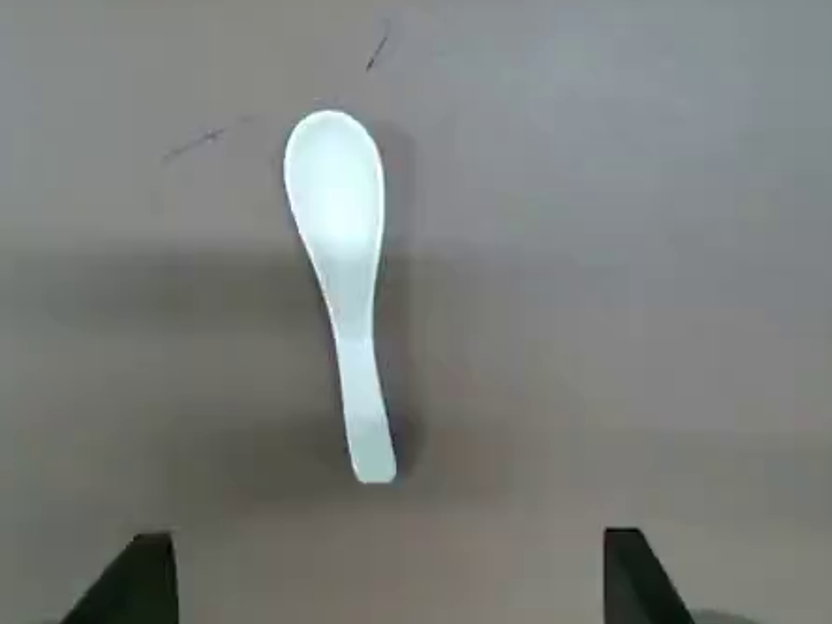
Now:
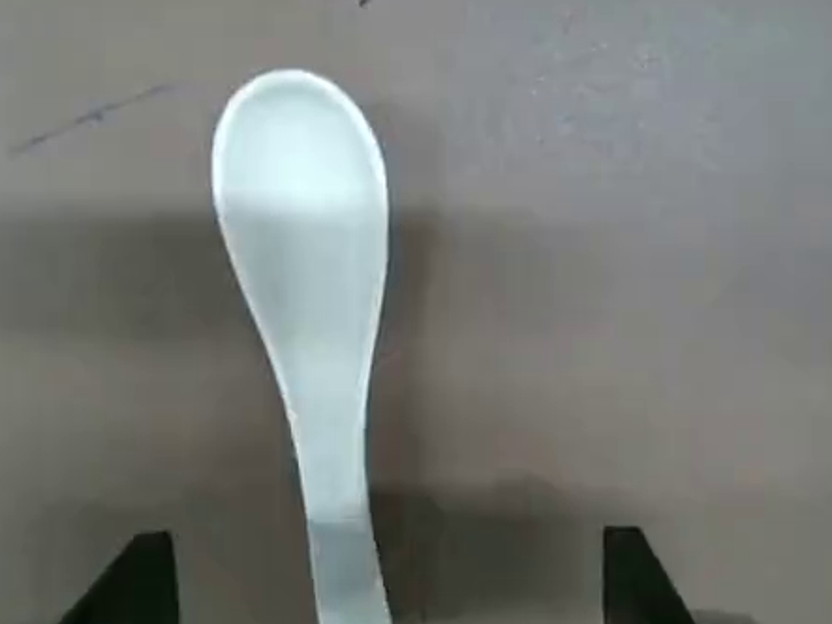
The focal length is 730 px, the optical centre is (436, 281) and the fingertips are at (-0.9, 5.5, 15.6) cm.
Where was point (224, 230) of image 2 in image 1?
[300, 231]
